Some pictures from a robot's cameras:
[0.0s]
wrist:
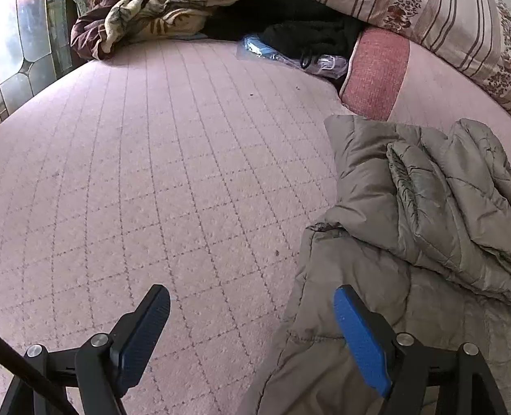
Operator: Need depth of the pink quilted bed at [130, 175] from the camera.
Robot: ~24.3 cm
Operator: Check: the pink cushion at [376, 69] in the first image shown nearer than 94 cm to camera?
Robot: yes
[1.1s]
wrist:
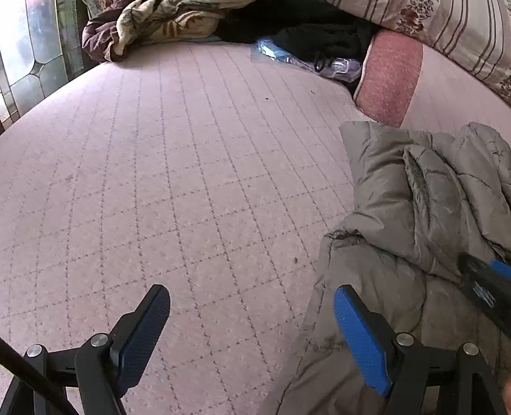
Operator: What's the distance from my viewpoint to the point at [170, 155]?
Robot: ~27.5 cm
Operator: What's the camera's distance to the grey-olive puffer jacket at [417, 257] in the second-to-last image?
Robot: ~20.7 cm
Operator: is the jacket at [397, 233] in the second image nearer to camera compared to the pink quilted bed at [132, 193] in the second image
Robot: yes
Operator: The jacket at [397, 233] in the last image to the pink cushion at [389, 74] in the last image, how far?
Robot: ~40.5 cm
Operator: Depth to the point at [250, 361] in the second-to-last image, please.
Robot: ~16.4 cm
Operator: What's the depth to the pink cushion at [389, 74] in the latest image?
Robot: ~41.9 cm
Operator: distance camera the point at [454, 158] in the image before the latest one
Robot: ~22.7 cm
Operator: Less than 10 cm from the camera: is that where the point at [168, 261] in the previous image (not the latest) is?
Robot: no
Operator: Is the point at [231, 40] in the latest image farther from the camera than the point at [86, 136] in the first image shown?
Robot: yes
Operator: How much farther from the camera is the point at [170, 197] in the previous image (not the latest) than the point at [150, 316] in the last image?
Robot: 15.0 cm
